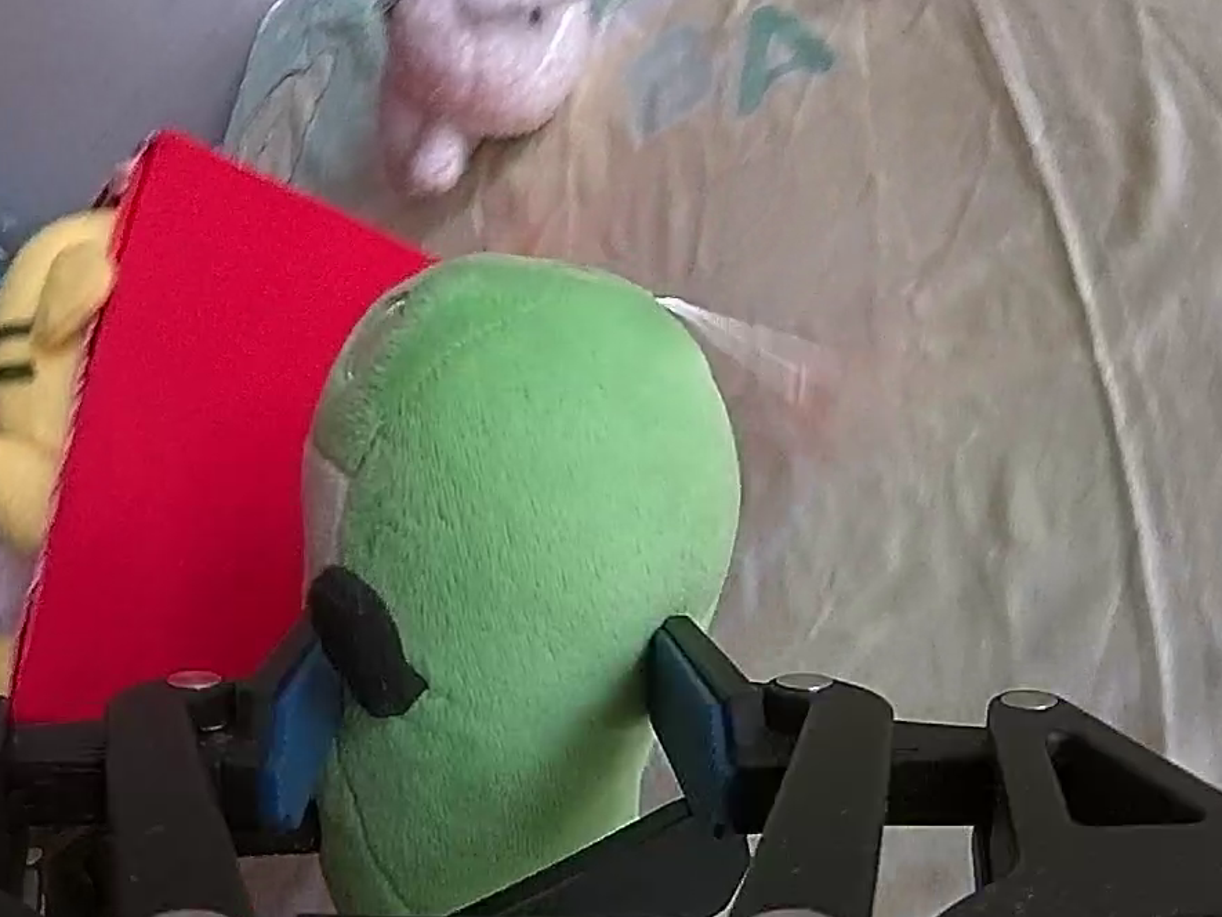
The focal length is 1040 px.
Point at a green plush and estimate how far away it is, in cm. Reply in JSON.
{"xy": [528, 540], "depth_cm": 12.5}
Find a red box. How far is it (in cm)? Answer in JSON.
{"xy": [210, 443], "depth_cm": 29.8}
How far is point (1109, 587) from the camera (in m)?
0.161
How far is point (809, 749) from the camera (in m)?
0.081
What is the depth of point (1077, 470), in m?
0.174
